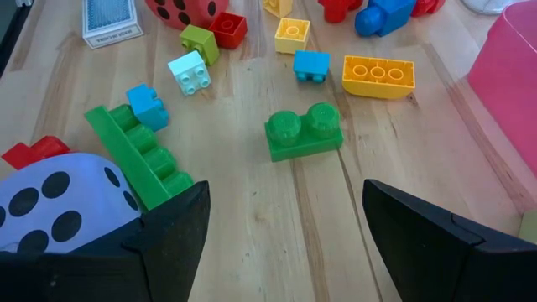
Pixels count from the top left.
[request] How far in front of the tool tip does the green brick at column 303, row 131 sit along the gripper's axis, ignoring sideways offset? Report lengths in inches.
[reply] Only counting the approach direction, the green brick at column 303, row 131 is forward of the fingertip plane by 4.8 inches.
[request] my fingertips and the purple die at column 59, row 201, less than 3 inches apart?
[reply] No.
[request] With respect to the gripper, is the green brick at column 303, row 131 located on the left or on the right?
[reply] With the gripper as reference, the green brick at column 303, row 131 sits to the right.
